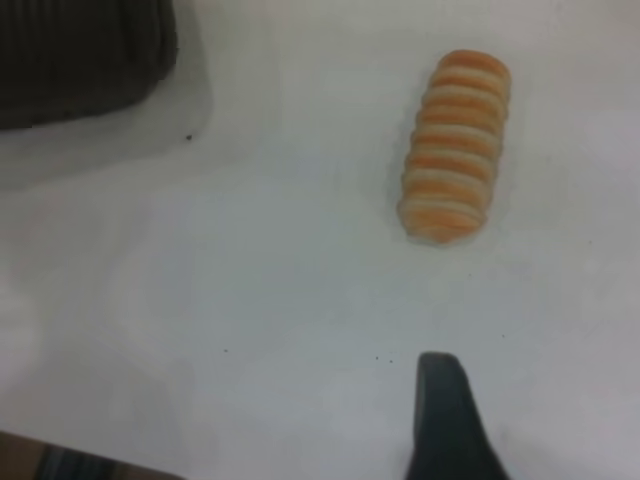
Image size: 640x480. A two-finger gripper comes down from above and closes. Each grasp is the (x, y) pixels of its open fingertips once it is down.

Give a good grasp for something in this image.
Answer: [[395, 141], [512, 164]]

